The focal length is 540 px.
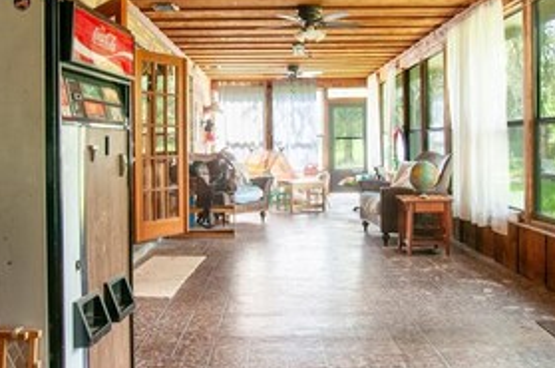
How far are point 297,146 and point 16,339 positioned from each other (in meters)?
9.84

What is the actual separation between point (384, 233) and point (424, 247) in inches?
17.3

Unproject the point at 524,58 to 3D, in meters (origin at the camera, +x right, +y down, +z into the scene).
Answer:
(2.13, -1.09, 4.59)

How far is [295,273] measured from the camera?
478 cm

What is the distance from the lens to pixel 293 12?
550cm

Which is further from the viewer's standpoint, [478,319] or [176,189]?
[176,189]

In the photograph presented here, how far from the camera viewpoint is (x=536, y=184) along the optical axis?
461cm

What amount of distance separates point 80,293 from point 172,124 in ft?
10.7

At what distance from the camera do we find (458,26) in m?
5.55

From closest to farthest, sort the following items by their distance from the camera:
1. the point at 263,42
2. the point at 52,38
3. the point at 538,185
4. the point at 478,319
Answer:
1. the point at 52,38
2. the point at 478,319
3. the point at 538,185
4. the point at 263,42

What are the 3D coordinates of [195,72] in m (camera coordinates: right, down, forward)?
(-1.36, -1.89, 9.01)

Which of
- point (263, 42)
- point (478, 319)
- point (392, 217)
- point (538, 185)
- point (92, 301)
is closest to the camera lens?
point (92, 301)

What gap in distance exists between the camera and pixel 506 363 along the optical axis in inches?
110

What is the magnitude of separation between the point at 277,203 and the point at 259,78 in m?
2.87

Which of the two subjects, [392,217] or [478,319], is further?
[392,217]

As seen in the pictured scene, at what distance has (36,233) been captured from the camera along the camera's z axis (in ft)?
5.62

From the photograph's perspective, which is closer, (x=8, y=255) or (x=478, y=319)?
(x=8, y=255)

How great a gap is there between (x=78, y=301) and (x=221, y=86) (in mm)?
9578

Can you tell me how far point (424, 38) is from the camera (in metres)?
7.05

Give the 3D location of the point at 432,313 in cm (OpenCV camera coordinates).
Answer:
(101, 83, 361)

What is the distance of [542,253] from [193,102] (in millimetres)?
5866

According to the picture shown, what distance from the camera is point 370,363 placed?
2820 mm

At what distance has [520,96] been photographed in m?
4.92
